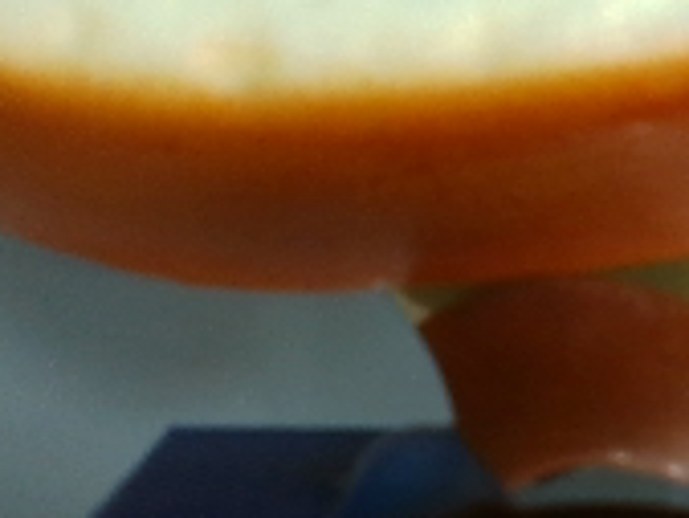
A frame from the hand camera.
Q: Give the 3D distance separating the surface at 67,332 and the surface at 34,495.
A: 17 mm.
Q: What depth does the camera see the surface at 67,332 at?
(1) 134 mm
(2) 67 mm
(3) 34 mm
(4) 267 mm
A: 1
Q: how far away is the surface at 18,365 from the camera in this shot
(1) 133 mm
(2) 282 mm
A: 1
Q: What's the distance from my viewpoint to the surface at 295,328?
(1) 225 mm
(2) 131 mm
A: 2
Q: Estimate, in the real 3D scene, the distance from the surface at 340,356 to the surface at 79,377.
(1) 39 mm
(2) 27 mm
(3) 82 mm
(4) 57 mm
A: 2
